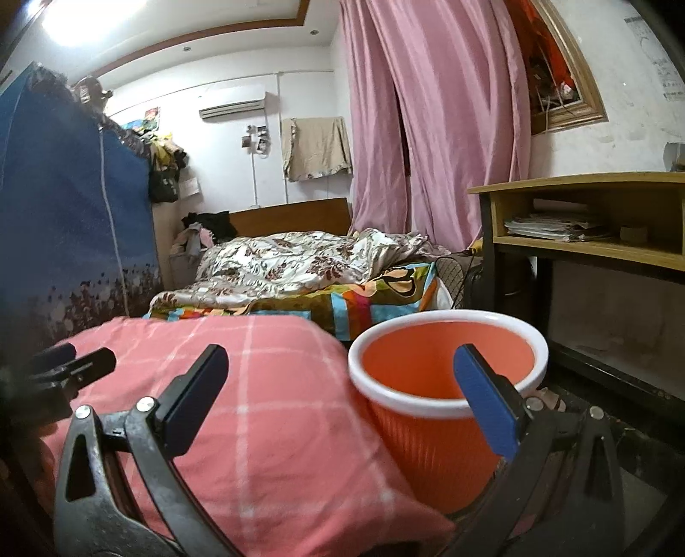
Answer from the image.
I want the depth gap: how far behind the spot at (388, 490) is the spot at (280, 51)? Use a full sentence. Relative to the spot at (388, 490), the spot at (280, 51) is further back by 236.8 centimetres.
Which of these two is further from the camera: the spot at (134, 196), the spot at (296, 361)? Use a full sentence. Comparing the spot at (296, 361) and the spot at (134, 196), the more distant object is the spot at (134, 196).
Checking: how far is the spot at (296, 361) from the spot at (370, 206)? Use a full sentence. The vector from the spot at (296, 361) to the spot at (370, 206) has a length of 164.4 centimetres.
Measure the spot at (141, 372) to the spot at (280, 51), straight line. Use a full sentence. The distance of the spot at (141, 372) from the spot at (280, 51) is about 385.6 centimetres.
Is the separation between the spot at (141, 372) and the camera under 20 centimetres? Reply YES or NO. NO
